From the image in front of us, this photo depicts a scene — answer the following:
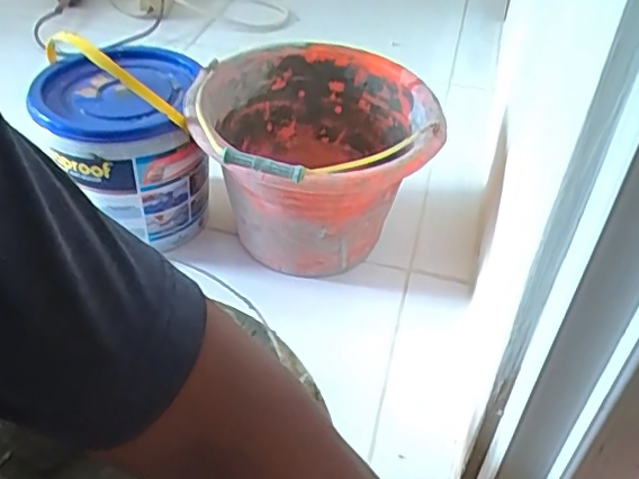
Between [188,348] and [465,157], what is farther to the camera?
[465,157]

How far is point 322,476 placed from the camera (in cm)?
28.8

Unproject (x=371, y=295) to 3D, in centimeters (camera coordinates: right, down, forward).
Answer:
(6.4, 6.9, 79.9)

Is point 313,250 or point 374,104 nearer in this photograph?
point 313,250

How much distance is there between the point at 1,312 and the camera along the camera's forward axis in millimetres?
242

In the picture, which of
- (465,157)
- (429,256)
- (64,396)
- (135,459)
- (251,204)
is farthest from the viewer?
(465,157)

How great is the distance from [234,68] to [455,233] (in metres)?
0.347

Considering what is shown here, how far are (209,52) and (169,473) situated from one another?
1.157m

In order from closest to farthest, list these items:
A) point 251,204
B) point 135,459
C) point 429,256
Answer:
1. point 135,459
2. point 251,204
3. point 429,256

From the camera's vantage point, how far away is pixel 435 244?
84.2 centimetres

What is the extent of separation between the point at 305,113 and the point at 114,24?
0.661 meters

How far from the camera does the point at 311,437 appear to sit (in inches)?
11.60

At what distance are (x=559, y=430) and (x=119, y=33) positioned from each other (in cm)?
122.3

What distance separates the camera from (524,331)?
1.393ft

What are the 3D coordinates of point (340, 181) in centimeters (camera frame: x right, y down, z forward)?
(2.0, -5.6, 63.1)

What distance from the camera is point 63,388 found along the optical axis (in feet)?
0.810

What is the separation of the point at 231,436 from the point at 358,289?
0.527 metres

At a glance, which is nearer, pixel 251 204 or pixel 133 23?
pixel 251 204

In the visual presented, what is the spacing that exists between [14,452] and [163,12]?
1050 millimetres

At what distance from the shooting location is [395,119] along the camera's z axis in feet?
2.740

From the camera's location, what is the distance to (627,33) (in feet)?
0.931

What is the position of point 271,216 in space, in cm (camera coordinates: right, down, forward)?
(-5.3, -2.6, 72.1)

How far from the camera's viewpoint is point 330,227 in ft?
2.419
